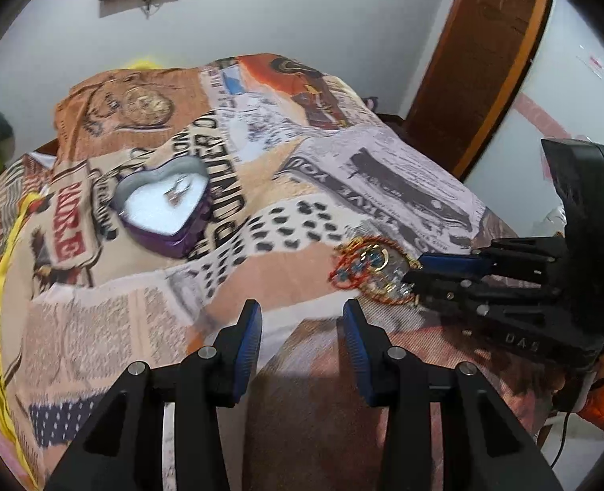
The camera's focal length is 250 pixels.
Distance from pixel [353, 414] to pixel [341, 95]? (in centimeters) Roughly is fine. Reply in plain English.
The actual distance between pixel [341, 95] and pixel [353, 414] is close to 65 centimeters.
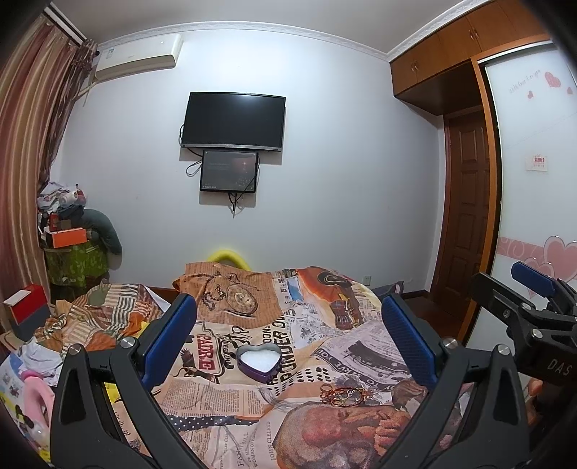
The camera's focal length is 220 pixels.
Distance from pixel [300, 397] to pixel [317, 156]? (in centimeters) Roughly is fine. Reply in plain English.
The actual distance between pixel [317, 156] and pixel [300, 397] is close to 159 centimeters.
